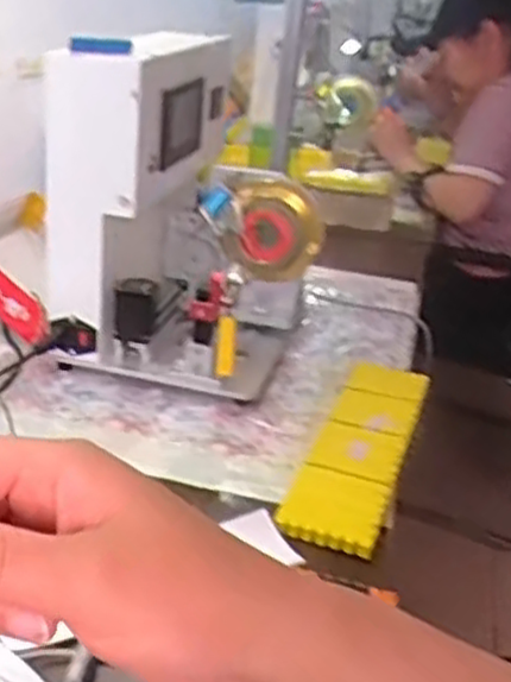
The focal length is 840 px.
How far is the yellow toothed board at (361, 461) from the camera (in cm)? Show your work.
Edge pixels: (382, 365), (321, 547)
Actual size ≈ 18.9 cm
Apparent size = √((382 − 321)² + (547 − 365)²) = 192 px
Distance from the camera = focal length × actual size ÷ apparent size = 840 × 18.9 ÷ 192 = 82.7 cm
